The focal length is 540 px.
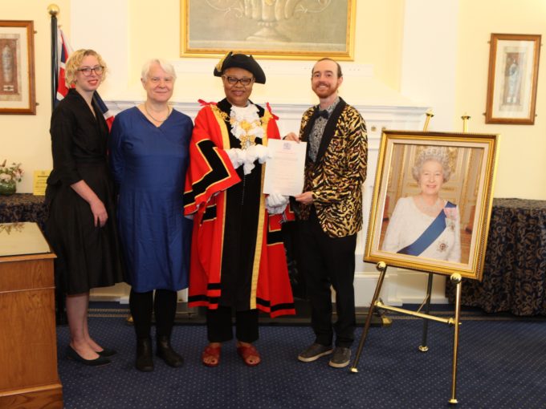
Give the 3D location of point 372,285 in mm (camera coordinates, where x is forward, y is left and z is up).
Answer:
(4116, -753, -609)

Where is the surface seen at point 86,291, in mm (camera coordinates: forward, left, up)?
(2802, 978, -457)

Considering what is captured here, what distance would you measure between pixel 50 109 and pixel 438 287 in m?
3.31

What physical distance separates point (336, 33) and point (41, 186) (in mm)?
2482

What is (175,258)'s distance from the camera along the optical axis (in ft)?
9.05

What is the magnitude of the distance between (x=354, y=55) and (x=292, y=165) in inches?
70.9

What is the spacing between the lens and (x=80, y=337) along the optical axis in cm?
298

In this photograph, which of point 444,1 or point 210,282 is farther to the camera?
point 444,1

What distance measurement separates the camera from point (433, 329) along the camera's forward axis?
369 centimetres

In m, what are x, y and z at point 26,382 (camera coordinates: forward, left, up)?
(2.39, 1.11, -0.80)

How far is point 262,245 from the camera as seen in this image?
2.89 meters

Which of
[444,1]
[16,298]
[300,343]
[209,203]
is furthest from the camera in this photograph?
[444,1]

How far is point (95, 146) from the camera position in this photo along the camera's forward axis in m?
2.72

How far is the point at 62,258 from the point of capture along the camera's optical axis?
2730mm

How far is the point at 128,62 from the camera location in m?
3.97

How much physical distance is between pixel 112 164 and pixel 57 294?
129 cm

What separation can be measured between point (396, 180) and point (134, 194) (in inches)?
53.7

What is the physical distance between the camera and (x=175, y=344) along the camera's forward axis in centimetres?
327

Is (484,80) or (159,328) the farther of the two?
(484,80)

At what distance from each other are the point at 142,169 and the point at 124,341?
124 cm

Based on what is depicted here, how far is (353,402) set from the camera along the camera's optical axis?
2608 millimetres

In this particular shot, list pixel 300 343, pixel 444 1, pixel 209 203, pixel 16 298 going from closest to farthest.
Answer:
1. pixel 16 298
2. pixel 209 203
3. pixel 300 343
4. pixel 444 1

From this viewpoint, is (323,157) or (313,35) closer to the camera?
(323,157)
